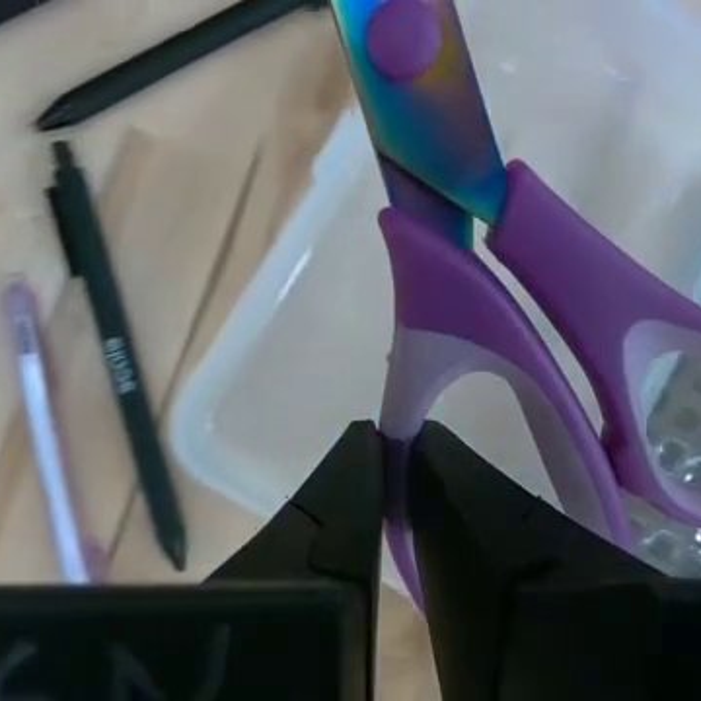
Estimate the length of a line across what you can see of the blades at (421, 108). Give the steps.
Real size ≈ 1.6 cm
Edge pixels: (366, 126), (478, 91)
Apparent size = √((478 - 366)² + (126 - 91)²) = 117 px
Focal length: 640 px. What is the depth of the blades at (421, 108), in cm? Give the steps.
Depth = focal length · real size / apparent size = 640 · 1.6 / 117 = 8.8 cm
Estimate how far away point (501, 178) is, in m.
0.09
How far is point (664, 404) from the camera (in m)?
0.25
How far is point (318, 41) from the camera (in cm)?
22.6
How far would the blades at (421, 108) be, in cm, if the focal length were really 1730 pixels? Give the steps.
Depth = focal length · real size / apparent size = 1730 · 1.6 / 117 = 23.7 cm
